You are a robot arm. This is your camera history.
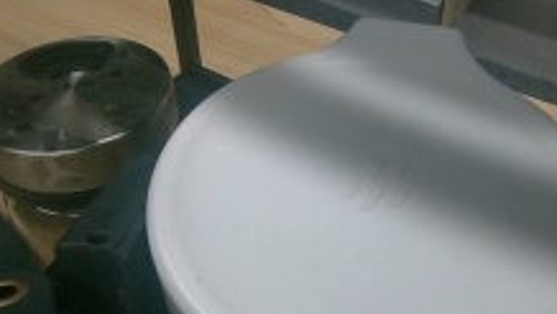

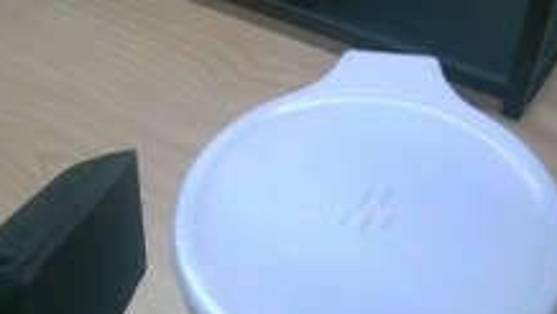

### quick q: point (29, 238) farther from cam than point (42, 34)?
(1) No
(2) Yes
1

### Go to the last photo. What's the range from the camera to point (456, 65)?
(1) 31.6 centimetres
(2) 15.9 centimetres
1

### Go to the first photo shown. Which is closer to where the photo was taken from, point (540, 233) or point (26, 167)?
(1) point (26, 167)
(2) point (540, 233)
2

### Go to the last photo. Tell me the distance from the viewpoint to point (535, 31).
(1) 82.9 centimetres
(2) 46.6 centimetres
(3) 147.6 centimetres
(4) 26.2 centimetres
4

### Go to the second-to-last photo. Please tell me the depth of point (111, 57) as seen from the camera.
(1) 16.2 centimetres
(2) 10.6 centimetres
1

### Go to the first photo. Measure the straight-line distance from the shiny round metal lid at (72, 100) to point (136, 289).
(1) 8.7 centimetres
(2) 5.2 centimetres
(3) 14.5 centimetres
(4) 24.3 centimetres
1

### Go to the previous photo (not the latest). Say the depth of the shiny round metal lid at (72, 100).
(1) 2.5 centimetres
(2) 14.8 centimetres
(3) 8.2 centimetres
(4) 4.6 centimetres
2

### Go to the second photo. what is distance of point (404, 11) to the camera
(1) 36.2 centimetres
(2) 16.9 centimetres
1

